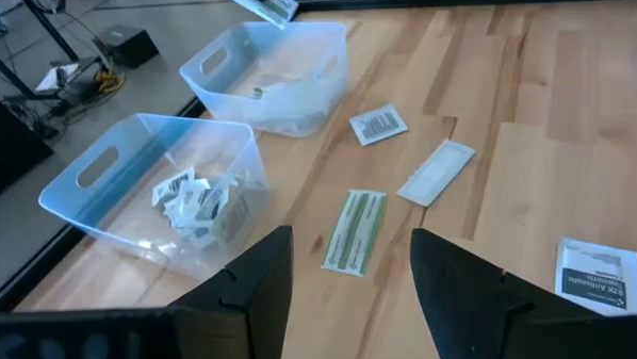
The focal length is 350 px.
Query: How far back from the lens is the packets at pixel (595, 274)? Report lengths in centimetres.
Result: I'd estimate 24.1 cm.
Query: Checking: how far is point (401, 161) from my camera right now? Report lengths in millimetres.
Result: The depth is 362 mm.
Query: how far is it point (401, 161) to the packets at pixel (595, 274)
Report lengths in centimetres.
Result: 18.6 cm or so.
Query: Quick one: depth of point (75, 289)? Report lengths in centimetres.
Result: Maybe 35.4 cm.
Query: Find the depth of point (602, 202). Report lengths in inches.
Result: Its depth is about 10.9 in.
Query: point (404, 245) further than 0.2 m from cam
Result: Yes
